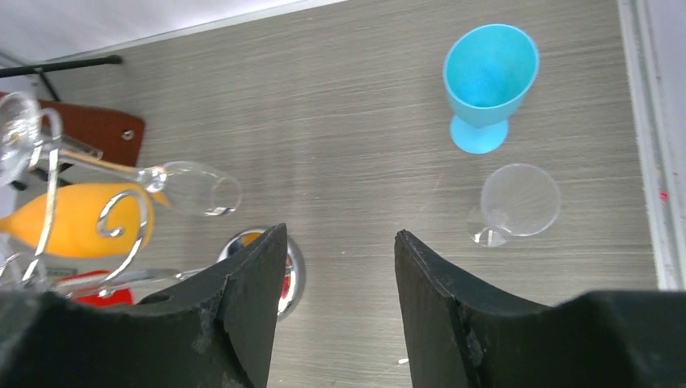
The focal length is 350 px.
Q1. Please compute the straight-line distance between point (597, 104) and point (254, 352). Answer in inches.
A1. It comes to 20.3 inches.

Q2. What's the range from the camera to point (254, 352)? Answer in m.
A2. Approximately 0.098 metres.

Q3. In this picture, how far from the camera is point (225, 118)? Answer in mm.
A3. 611 millimetres.

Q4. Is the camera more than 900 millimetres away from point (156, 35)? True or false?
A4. False

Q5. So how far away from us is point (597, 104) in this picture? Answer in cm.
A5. Around 44.4 centimetres.

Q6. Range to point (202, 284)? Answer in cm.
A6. Depth: 8.4 centimetres.

